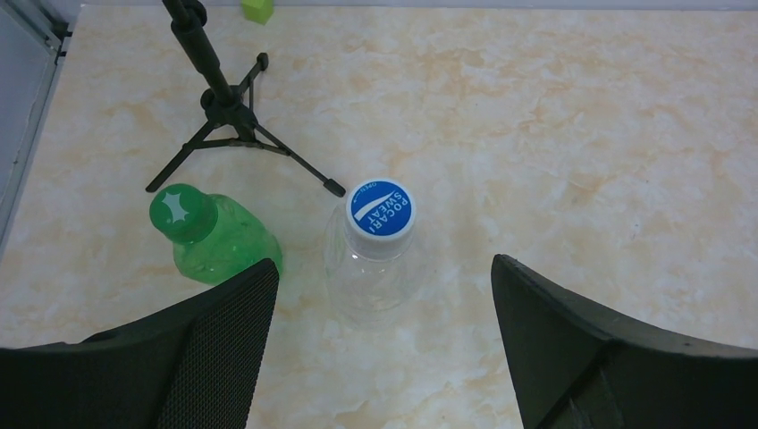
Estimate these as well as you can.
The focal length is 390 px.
How broad is the dark green cap?
1: 0.8in
2: 1.3in
2
If I'm looking through this camera, how far away is the bottle at (222, 239)?
1: 5.3in
2: 9.2in
2
